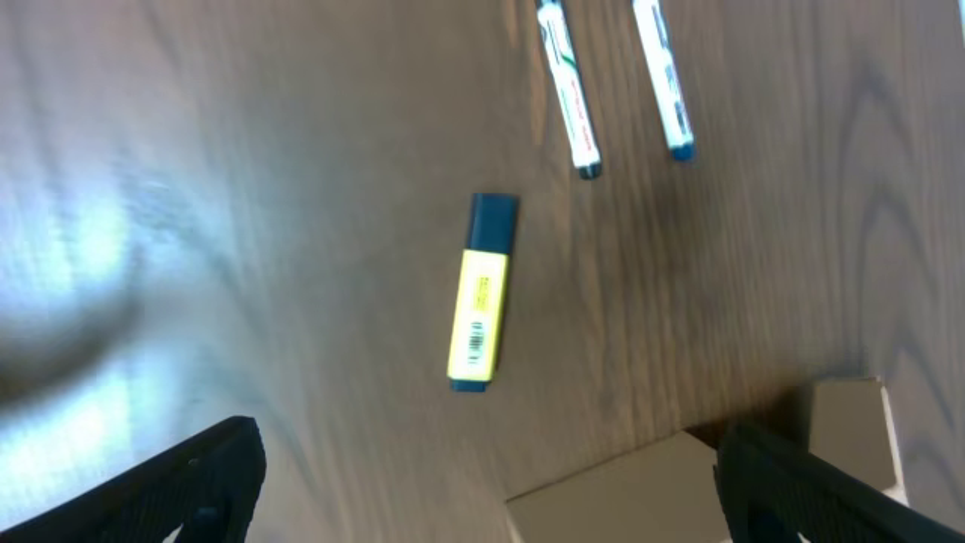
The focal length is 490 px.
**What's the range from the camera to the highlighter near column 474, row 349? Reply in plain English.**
Measured from the camera, the highlighter near column 474, row 349 is 285 mm away.

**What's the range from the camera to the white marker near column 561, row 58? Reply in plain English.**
Measured from the camera, the white marker near column 561, row 58 is 284 mm away.

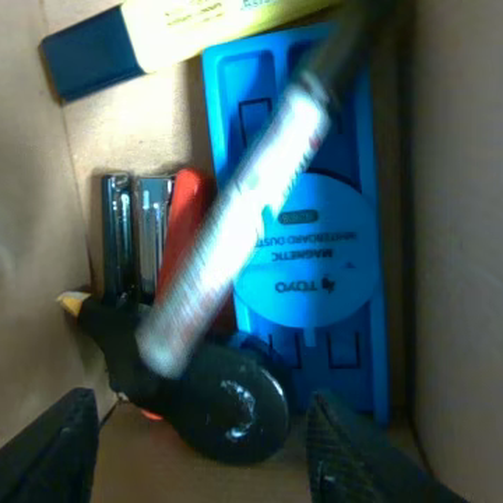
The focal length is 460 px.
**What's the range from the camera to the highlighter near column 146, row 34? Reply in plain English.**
Measured from the camera, the highlighter near column 146, row 34 is 157 mm away.

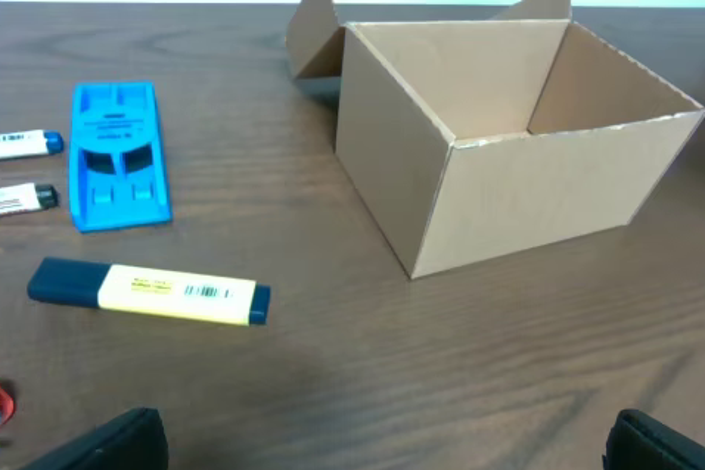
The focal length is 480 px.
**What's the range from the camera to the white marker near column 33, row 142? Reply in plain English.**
Measured from the camera, the white marker near column 33, row 142 is 311 mm away.

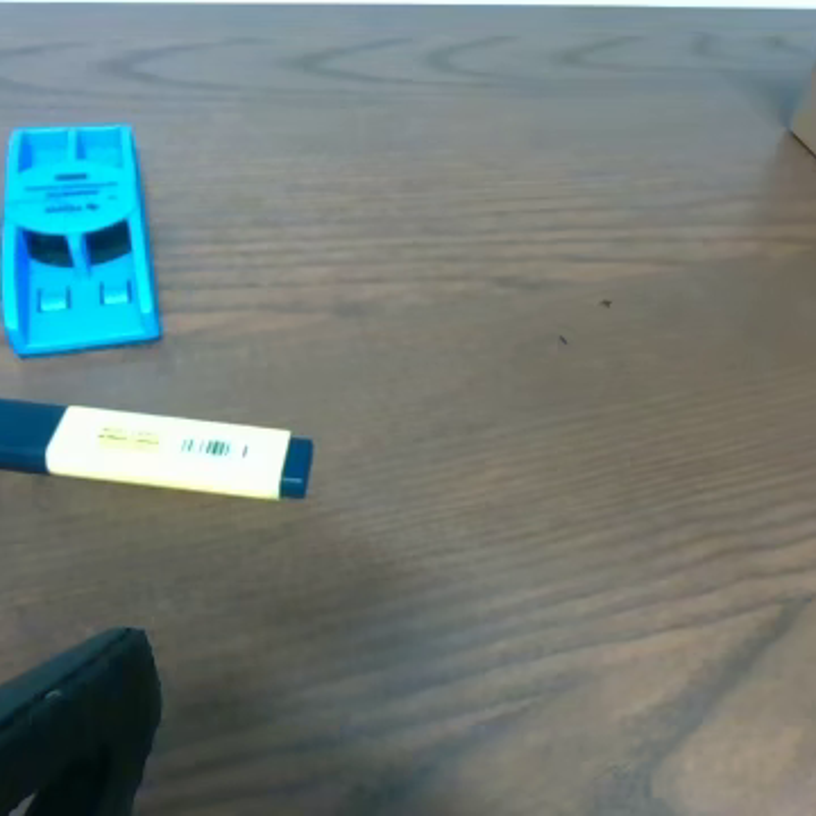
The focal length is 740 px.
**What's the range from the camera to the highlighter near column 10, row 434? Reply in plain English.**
Measured from the camera, the highlighter near column 10, row 434 is 236 mm away.

